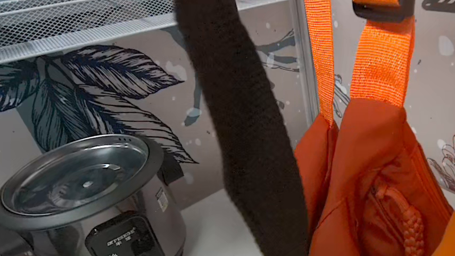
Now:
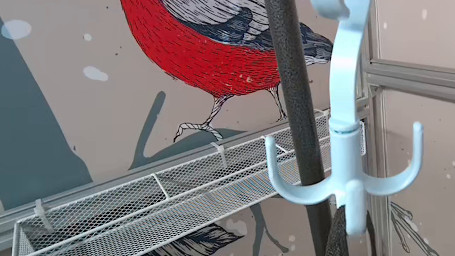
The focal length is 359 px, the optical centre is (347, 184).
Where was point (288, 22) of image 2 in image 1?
out of view
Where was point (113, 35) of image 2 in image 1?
out of view
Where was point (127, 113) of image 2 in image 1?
out of view
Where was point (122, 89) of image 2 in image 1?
out of view
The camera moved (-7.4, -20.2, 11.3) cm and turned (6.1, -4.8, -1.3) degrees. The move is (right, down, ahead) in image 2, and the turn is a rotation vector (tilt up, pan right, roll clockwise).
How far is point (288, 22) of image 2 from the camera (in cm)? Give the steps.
Match in image 1: out of view, so can't triangulate
Estimated depth ≈ 18.8 cm
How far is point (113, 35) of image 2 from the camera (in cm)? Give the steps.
Match in image 1: out of view, so can't triangulate
Estimated depth ≈ 43.3 cm
